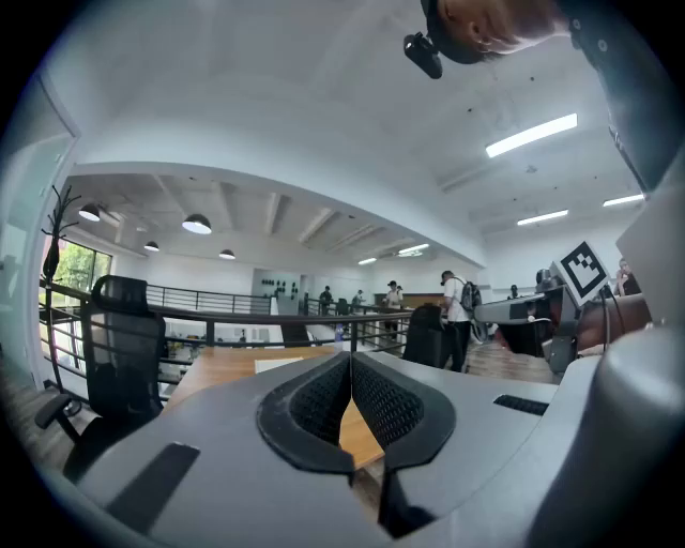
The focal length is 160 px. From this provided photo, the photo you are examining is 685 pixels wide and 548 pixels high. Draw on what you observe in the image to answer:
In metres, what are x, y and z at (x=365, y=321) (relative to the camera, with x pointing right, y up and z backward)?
(0.199, -0.519, -1.681)

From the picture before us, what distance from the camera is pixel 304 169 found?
1460 millimetres

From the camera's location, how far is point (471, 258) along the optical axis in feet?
11.140

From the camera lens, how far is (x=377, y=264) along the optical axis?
22.954ft

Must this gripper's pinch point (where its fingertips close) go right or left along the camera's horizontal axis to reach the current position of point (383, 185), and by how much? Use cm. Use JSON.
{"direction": "right", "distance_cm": 50.5}

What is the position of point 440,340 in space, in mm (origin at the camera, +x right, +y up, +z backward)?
(683, -496, -1038)

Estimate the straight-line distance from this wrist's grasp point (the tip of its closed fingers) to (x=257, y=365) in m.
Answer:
0.792

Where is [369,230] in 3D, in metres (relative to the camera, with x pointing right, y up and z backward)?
(0.741, 1.377, -5.106)

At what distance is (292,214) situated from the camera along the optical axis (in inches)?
197.58

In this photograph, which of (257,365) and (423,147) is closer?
(257,365)

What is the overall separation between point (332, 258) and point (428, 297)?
4.187 meters

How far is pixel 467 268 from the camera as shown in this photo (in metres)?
4.607

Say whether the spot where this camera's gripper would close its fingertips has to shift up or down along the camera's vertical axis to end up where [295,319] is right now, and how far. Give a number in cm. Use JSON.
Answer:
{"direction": "down", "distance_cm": 34.5}

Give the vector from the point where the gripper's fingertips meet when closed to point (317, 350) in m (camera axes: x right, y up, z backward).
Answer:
(-0.238, -0.551, -1.070)

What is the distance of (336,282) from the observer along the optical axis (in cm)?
663.6

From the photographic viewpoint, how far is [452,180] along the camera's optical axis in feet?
8.877

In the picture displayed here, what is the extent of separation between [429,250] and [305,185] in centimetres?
546.2

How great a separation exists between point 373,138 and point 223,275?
6452mm

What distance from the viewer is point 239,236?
554.7cm

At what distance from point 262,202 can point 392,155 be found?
385.5cm

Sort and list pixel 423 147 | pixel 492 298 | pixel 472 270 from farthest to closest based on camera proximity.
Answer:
pixel 472 270 > pixel 492 298 > pixel 423 147

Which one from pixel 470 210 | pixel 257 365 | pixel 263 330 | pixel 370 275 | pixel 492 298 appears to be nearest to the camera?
pixel 257 365

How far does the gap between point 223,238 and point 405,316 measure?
6.640 m

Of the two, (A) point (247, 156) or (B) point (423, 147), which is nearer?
(A) point (247, 156)

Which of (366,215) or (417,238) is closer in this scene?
(366,215)

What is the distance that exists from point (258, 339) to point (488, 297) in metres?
8.227

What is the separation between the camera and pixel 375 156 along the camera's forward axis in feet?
6.851
